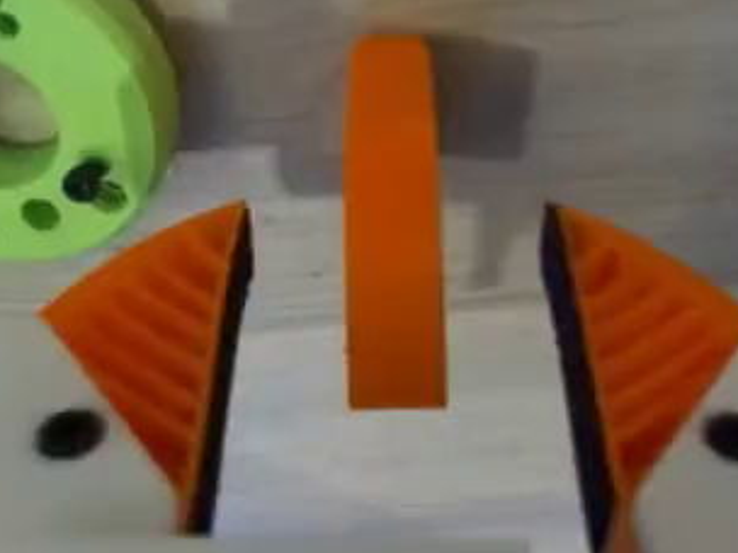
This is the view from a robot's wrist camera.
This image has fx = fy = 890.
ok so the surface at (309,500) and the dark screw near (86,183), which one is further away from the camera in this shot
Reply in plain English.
My answer is the surface at (309,500).

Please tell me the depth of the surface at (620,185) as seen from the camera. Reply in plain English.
Somewhere near 246 mm.

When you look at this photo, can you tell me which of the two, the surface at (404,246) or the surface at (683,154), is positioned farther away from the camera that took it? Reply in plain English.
The surface at (683,154) is further.

